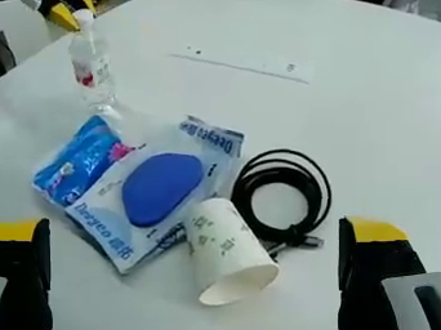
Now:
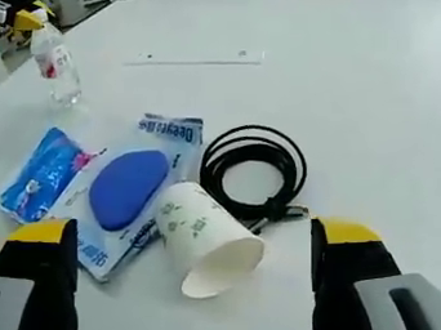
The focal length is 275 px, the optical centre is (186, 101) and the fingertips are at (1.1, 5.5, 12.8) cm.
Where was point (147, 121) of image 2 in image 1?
[189, 124]
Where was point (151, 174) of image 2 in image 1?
[185, 178]
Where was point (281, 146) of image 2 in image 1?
[311, 174]
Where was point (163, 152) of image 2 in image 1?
[199, 159]
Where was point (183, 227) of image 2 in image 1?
[213, 243]
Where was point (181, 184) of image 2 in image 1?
[215, 200]
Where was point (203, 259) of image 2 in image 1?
[226, 277]
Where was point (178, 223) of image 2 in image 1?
[208, 239]
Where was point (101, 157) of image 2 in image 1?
[139, 152]
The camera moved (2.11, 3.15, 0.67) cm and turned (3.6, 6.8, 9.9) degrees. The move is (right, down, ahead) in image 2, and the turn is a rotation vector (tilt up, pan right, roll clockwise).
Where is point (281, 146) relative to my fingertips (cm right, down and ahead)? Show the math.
Match in image 1: (311, 174)
Lens distortion: too large to triangulate
Depth ≈ 30.3 cm
Right of the camera ≈ 11.1 cm
Down from the camera ≈ 5.3 cm
From the fingertips = (right, down, depth) − fingertips = (11.1, 5.3, 30.3) − (1.1, 5.5, 12.8) = (10.0, -0.2, 17.5) cm
Between the fingers? no
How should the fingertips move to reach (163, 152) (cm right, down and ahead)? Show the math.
Match in image 1: (199, 159)
Lens distortion: small
Corrected for the turn = (199, 159) rotated by (-3.6, -6.8, -9.9) degrees = (178, 177)
Shift in y = 177 − 152 = 25 px
Pixels from centre = 177 − 101 = 76 px
Depth = (focal length × move down − pixels from centre × move ahead) / shift = (275 × 3.15 − 76 × 0.67) / 25 = (866.25 − 50.92) / 25 = 815.33 / 25 = 32.6 cm
Right of the camera ≈ -2.8 cm
Down from the camera ≈ 6.2 cm
From the fingertips = (right, down, depth) − fingertips = (-2.8, 6.2, 32.6) − (1.1, 5.5, 12.8) = (-3.9, 0.7, 19.8) cm
Between the fingers? no
